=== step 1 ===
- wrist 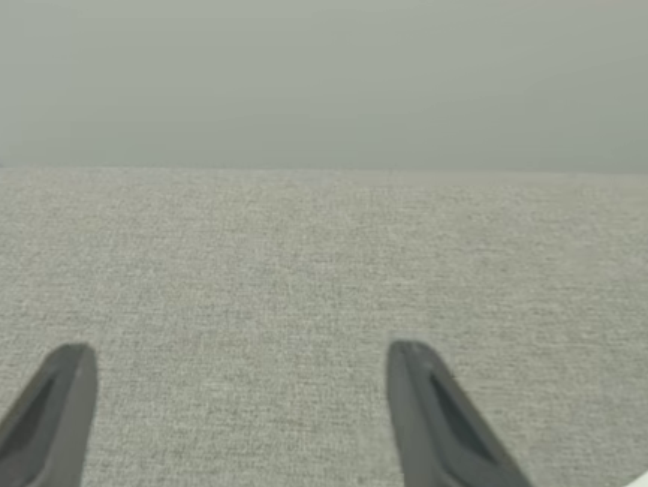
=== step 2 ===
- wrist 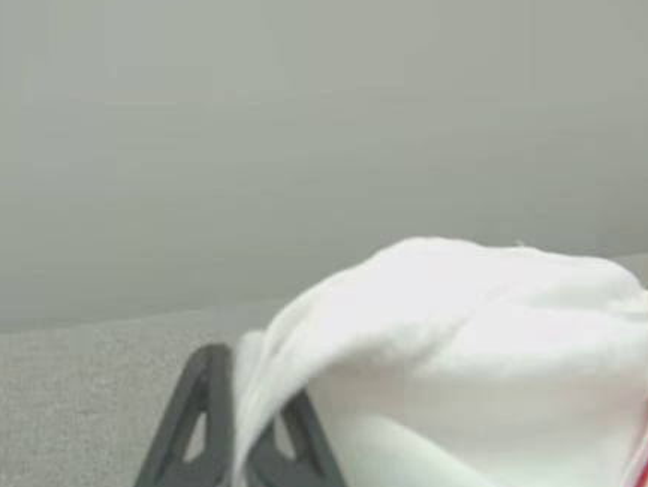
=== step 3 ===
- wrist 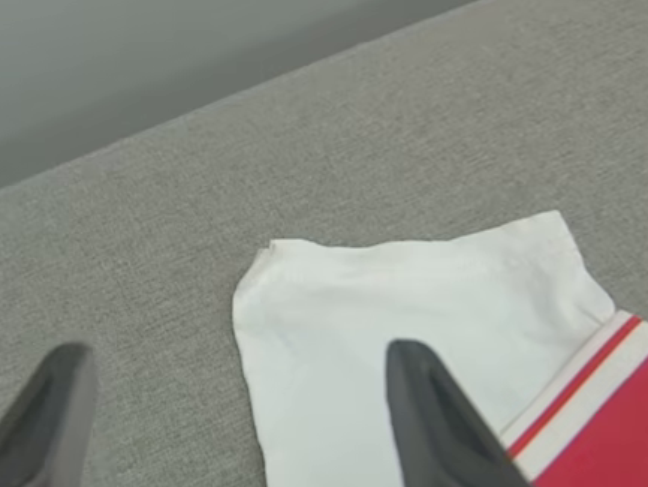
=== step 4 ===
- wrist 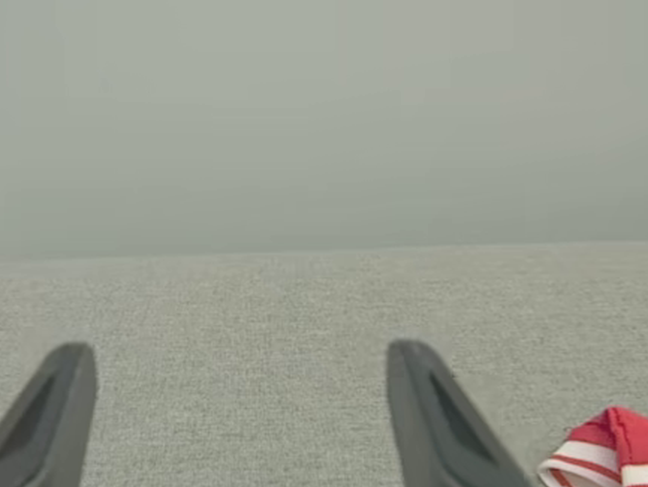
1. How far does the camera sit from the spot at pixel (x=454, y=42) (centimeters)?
Approximately 66.2cm.
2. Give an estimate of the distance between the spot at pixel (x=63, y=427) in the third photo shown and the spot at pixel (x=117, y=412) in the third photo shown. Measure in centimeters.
roughly 17.6cm
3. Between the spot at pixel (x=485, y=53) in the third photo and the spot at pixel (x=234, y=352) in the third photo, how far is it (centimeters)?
roughly 20.7cm
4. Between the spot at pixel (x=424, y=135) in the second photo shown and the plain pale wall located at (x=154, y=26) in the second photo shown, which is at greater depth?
The spot at pixel (x=424, y=135) in the second photo shown is farther.
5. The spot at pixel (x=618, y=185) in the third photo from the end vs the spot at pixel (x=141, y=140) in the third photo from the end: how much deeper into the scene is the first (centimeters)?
The spot at pixel (x=618, y=185) in the third photo from the end is farther by 14.3cm.
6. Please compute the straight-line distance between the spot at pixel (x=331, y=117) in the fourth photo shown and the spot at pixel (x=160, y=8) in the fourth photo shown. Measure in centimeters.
I get 17.8cm.
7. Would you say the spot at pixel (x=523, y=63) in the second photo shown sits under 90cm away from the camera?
yes
